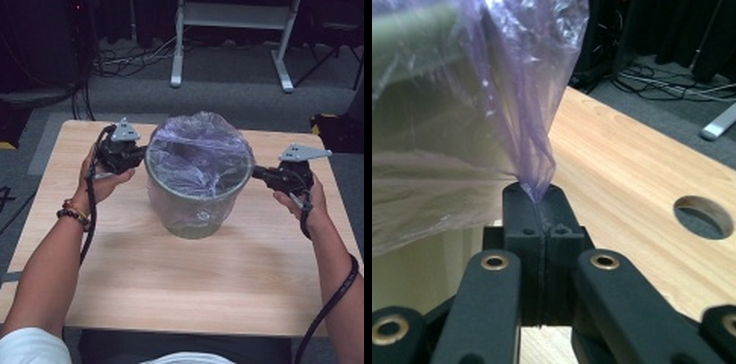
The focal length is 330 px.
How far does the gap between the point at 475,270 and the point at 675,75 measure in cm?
205.3

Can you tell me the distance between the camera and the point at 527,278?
0.252 ft

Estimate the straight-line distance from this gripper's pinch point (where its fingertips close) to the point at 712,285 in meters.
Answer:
0.21

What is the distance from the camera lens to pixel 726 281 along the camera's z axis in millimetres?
267

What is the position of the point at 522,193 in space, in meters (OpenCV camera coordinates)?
(-0.010, 0.003, 0.099)

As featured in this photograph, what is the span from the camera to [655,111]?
1.65m

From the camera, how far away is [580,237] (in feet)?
0.25

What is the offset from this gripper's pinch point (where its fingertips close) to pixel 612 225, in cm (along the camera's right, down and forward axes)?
(5.7, 3.0, 17.7)

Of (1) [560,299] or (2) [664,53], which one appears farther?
(2) [664,53]

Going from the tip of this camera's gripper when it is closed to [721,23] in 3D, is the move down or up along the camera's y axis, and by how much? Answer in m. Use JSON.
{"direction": "up", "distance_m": 0.770}

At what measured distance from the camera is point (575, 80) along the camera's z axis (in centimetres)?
167.7

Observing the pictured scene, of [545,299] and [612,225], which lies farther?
[612,225]

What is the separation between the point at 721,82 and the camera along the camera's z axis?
73.24 inches

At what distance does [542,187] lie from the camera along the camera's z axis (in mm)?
99

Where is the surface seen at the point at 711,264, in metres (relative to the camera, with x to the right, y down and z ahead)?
(0.119, 0.064, 0.276)

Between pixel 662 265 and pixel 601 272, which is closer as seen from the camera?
pixel 601 272

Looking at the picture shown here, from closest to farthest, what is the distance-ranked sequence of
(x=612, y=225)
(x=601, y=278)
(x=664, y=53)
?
(x=601, y=278) → (x=612, y=225) → (x=664, y=53)

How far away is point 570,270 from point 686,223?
0.26 meters

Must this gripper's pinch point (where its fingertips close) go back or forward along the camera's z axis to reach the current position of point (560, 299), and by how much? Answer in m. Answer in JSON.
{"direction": "back", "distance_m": 0.033}

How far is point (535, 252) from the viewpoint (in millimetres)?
76

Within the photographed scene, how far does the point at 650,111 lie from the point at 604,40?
1.325 feet

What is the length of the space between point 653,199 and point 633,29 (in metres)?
1.37

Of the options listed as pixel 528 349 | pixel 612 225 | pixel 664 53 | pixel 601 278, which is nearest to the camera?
pixel 601 278

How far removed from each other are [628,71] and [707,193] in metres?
1.68

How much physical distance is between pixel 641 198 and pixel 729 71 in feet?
6.02

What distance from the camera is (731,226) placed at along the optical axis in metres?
0.31

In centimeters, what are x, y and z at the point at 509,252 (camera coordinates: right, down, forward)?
(-1.0, 1.5, 7.0)
